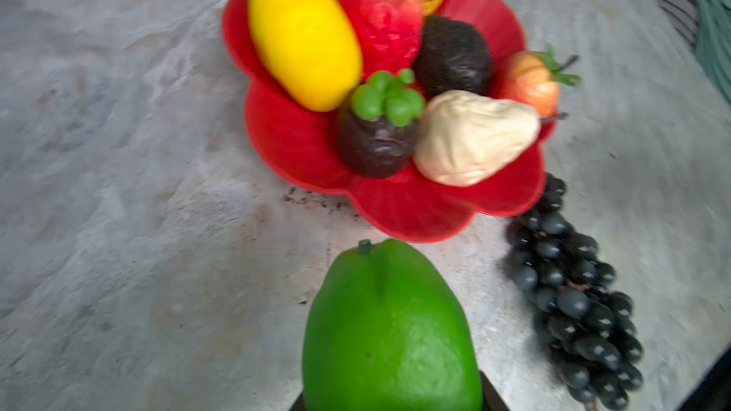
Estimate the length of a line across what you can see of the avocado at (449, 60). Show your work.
Actual span: about 6.1 cm
Edges: (419, 52), (491, 71)
Span in the image = sqrt((491 - 419)^2 + (71 - 52)^2) = 74 px
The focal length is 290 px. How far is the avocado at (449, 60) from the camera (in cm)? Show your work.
Depth = focal length * actual span / span in the image = 290 * 6.1 / 74 = 23.9 cm
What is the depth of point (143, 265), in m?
0.174
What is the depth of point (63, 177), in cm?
17.5
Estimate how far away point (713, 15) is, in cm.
47.3
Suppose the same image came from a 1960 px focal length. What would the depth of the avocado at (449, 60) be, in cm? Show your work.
Depth = focal length * actual span / span in the image = 1960 * 6.1 / 74 = 161.6 cm
